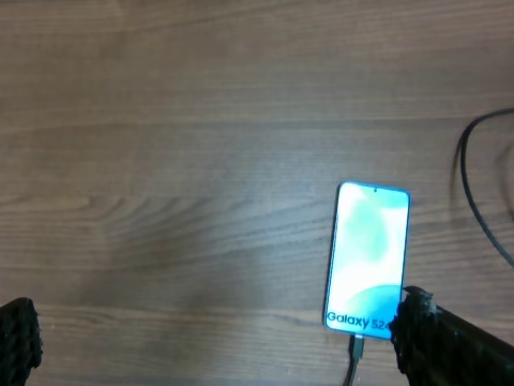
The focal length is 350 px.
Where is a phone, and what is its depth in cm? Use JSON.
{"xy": [373, 207], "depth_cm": 37.5}
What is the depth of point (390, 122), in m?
0.396
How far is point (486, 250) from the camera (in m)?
0.370
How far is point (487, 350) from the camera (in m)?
0.068
